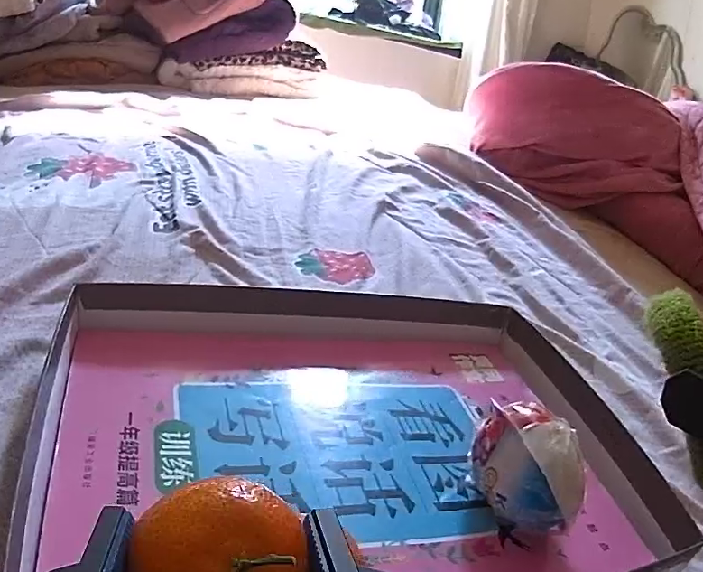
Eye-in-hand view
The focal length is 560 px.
Measured from the camera, the shallow pink-lined box @ (47, 454) is eight inches away.
The wrapped snack ball @ (528, 476) sits nine inches from the camera.
Pixel (500, 142) is at a depth of thirty-six inches.
